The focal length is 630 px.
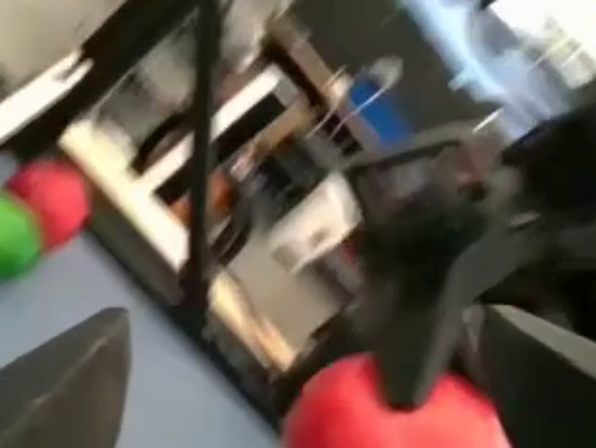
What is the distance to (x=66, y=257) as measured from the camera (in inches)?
19.91

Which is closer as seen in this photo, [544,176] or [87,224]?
[544,176]

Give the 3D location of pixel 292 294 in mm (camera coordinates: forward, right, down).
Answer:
(3726, -41, 415)

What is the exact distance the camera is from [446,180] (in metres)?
0.241

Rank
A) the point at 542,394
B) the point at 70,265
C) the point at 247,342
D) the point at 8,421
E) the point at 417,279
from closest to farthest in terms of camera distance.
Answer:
the point at 8,421 < the point at 542,394 < the point at 417,279 < the point at 70,265 < the point at 247,342

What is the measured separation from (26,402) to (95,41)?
0.474m

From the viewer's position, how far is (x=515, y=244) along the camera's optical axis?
25.3 cm

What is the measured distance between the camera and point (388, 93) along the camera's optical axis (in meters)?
3.807

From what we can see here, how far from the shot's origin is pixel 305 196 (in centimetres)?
405.6

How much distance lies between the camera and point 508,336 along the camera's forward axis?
100 millimetres

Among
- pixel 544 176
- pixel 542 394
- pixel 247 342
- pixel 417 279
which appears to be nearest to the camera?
pixel 542 394

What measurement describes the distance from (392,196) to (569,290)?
93mm

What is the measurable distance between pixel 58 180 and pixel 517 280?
33.0 cm

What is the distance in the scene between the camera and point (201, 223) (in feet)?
1.793

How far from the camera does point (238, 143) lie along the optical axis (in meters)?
2.202

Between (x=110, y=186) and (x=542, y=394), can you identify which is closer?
(x=542, y=394)

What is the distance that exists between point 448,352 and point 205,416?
0.364m

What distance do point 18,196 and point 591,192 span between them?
14.44 inches

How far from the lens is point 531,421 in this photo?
9.4 centimetres

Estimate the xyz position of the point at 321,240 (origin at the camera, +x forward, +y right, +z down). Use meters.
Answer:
(3.966, 0.136, 0.102)

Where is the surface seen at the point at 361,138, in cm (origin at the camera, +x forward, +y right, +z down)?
(381.3, 37.2, -51.3)

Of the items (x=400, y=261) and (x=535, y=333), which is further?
(x=400, y=261)

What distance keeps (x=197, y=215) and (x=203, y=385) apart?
0.152 metres
